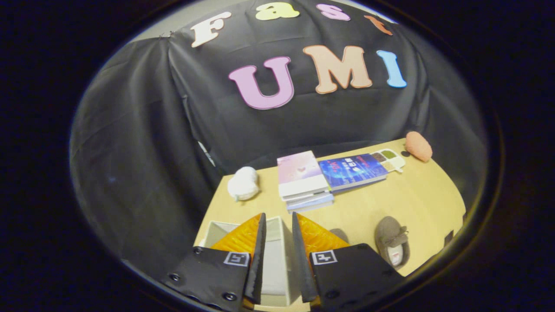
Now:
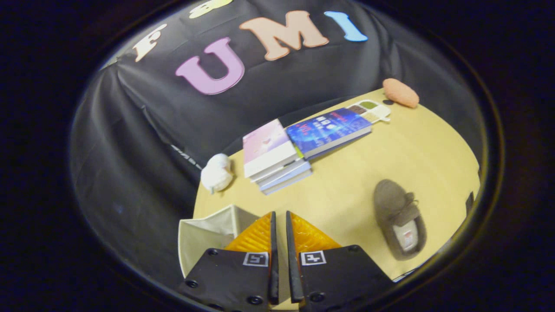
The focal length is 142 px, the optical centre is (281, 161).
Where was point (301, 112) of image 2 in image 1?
[330, 147]
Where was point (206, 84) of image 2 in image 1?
[254, 96]
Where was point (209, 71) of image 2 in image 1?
[261, 85]
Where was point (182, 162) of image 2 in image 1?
[204, 161]
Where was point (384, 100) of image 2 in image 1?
[402, 151]
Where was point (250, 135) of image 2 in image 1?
[284, 159]
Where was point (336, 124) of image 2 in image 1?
[360, 167]
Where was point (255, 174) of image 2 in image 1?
[288, 195]
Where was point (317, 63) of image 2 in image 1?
[356, 105]
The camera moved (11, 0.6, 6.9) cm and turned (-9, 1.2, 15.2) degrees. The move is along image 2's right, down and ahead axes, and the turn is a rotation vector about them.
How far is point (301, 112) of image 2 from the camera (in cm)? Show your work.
Same point in image 1: (330, 147)
Lens distortion: too large to triangulate
Depth ≈ 77.3 cm
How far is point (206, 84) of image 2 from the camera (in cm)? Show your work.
Same point in image 1: (254, 96)
Lens distortion: too large to triangulate
Depth ≈ 53.9 cm
